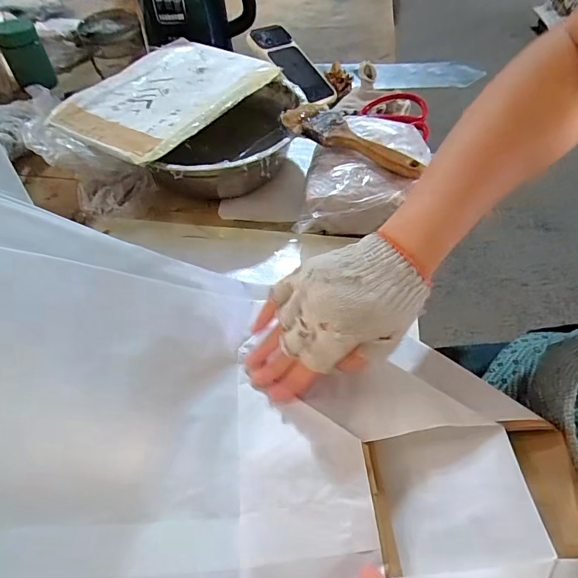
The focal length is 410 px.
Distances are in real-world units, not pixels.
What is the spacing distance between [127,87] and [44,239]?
0.935ft

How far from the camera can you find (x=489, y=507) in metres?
0.264

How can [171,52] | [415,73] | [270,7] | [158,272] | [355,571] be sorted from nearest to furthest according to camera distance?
1. [355,571]
2. [158,272]
3. [171,52]
4. [415,73]
5. [270,7]

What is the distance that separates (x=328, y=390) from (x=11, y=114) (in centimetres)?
58.0

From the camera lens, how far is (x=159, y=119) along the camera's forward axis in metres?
0.466

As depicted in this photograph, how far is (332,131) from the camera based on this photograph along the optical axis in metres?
0.442

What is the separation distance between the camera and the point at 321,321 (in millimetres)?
280

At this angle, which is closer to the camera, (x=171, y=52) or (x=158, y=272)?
(x=158, y=272)

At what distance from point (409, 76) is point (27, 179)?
0.610 metres

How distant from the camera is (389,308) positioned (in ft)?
0.929

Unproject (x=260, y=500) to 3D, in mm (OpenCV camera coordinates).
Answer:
(-19, 143, 276)

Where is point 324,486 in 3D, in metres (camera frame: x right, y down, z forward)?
(0.024, 0.133, 0.273)

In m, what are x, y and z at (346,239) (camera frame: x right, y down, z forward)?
(0.064, -0.055, 0.457)

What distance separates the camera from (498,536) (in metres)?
0.254

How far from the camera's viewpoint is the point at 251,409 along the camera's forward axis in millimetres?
329

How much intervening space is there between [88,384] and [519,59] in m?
0.398

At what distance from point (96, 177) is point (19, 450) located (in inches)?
13.68

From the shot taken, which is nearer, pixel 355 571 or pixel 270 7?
pixel 355 571

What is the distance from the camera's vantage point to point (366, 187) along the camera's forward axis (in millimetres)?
424

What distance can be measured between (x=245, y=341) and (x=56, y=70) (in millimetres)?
685

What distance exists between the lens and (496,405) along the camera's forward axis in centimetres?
30.6

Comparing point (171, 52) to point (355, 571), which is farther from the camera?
point (171, 52)

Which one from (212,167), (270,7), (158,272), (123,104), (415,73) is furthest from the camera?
(270,7)
